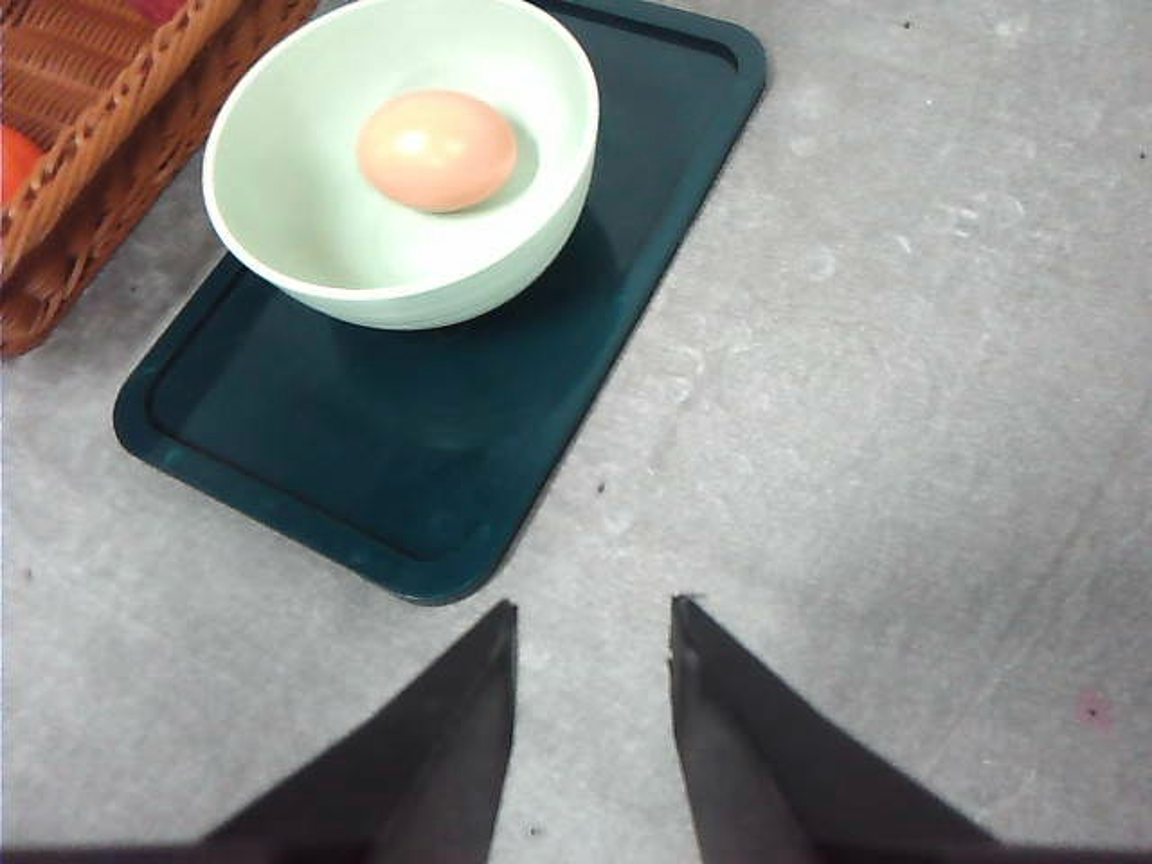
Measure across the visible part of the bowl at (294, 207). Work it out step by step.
Real size ≈ 12.5 cm
Endpoints: (204, 164), (593, 164)
Size in pixels = 593 - 204 = 389 px
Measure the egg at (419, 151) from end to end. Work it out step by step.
Real size ≈ 5.8 cm
Endpoints: (357, 151), (515, 151)
Size in pixels = 515 - 357 = 158 px
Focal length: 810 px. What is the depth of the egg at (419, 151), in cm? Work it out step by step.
Distance from the camera = focal length * real size / size in pixels = 810 * 5.8 / 158 = 29.7 cm
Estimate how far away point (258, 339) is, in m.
0.314
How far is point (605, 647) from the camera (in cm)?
25.7
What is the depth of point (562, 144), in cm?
29.4
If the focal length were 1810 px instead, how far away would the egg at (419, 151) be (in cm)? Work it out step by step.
Distance from the camera = focal length * real size / size in pixels = 1810 * 5.8 / 158 = 66.4 cm
